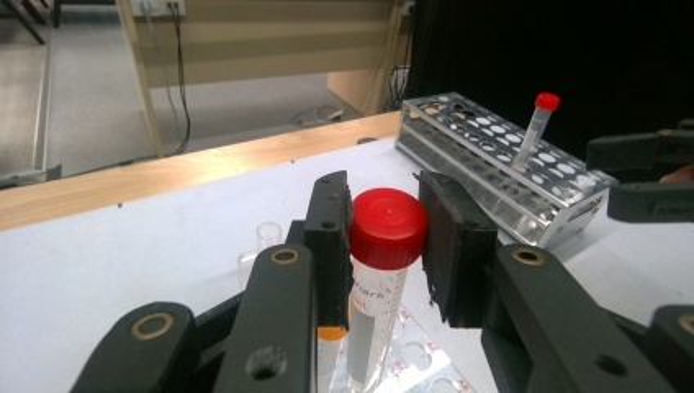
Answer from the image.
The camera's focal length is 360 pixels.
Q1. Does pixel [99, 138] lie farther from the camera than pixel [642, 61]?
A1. yep

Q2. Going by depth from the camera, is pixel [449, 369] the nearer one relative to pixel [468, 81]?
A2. yep

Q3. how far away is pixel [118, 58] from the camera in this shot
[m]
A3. 2.49 metres

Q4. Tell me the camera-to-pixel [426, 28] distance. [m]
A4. 1.40 metres

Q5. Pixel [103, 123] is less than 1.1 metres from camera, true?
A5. nope

